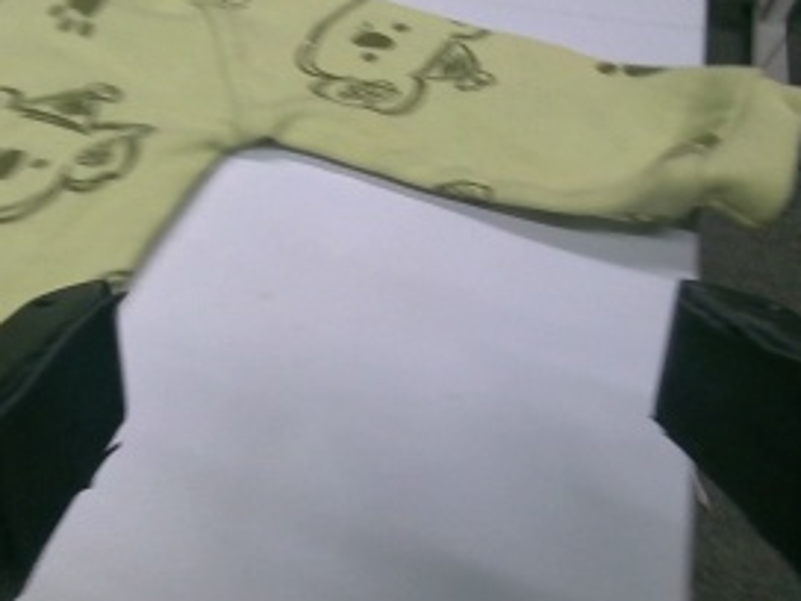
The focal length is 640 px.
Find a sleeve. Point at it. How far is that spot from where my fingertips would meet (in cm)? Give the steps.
Where the fingertips would meet: at (388, 328), depth ≈ 11.2 cm
Sleeve: at (493, 119), depth ≈ 21.4 cm
Ahead = object depth - fingertip depth = 21.4 - 11.2 = 10.2 cm
Right of the fingertips ≈ 4.3 cm
Down from the fingertips ≈ -6.4 cm
Straight-line distance = √(ahead² + right² + down²) = √(10.2² + 4.3² + (-6.4)²) = 12.8 cm
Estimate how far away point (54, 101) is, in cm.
23.2
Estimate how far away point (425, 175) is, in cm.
19.6
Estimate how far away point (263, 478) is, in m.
0.140
